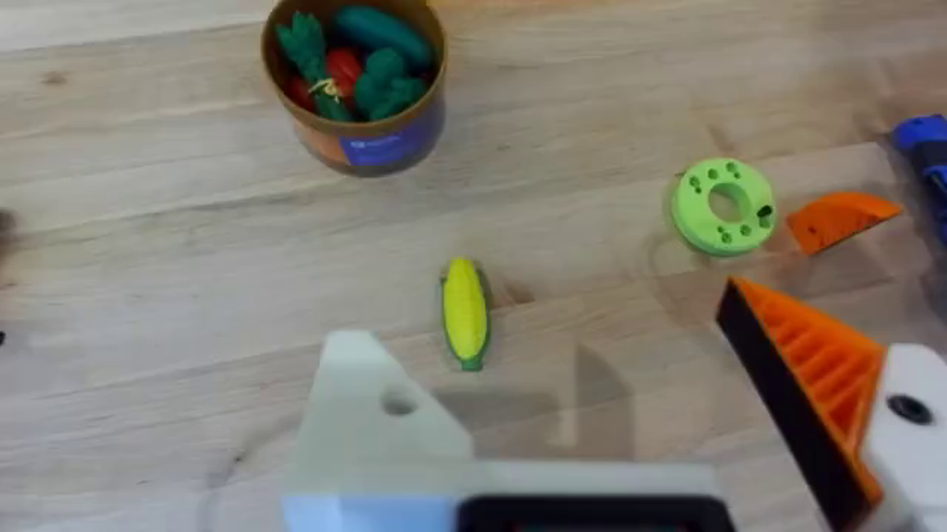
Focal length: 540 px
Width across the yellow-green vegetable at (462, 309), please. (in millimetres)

My estimate is 38 millimetres.

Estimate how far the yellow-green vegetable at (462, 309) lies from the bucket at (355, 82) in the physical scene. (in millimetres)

About 201 millimetres.

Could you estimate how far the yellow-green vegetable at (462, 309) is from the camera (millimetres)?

It's roughly 420 millimetres from the lens.

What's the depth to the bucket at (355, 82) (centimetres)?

43.1 centimetres.

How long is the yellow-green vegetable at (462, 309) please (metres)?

It's 0.088 metres long.

